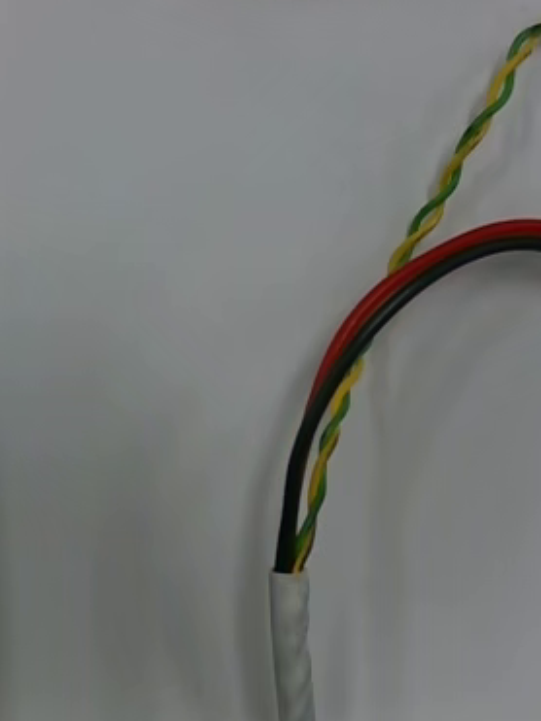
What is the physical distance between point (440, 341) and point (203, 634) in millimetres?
54

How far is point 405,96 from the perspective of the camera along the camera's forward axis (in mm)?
99

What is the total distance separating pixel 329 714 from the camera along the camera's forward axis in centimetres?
11.1

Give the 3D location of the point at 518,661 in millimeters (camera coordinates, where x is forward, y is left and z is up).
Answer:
(109, -37, -45)

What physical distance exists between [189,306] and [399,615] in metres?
0.053

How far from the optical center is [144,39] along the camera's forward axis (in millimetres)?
98

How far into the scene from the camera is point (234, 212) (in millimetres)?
101

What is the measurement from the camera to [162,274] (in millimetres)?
102

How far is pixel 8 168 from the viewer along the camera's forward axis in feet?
0.327

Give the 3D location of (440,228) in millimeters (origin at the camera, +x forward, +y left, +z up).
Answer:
(101, -22, 17)

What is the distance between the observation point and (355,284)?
102 millimetres

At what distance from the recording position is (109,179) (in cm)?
10.0

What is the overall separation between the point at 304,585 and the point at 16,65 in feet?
0.248

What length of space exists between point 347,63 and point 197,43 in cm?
1.8

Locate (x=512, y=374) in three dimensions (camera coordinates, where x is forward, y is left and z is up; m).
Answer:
(0.103, -0.033, -0.002)

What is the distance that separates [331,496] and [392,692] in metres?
0.033

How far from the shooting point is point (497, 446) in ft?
0.344

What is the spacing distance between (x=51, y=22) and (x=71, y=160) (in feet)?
0.052
